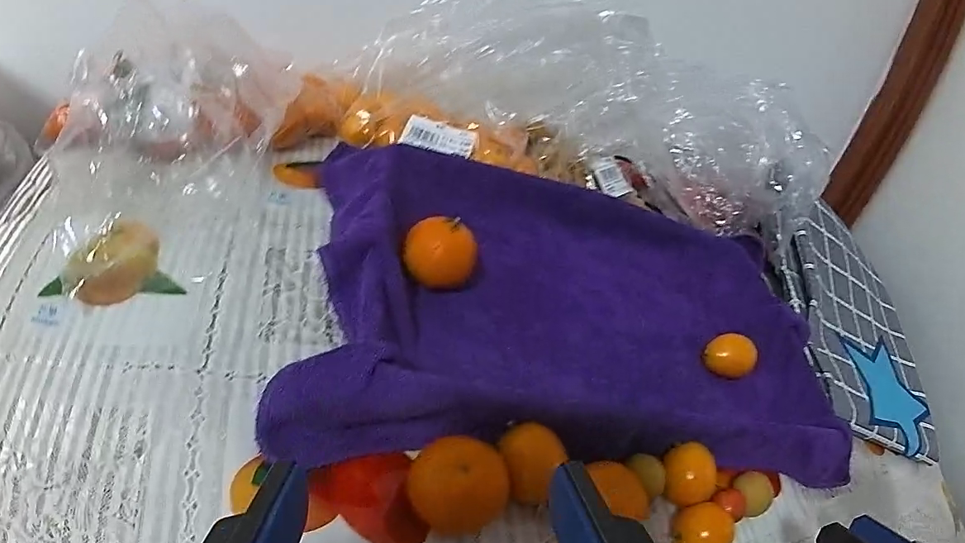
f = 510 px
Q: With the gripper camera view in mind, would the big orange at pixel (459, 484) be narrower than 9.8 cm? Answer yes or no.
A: yes
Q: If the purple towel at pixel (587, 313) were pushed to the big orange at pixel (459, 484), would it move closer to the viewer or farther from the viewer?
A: closer
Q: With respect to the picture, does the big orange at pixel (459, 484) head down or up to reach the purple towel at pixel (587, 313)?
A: up
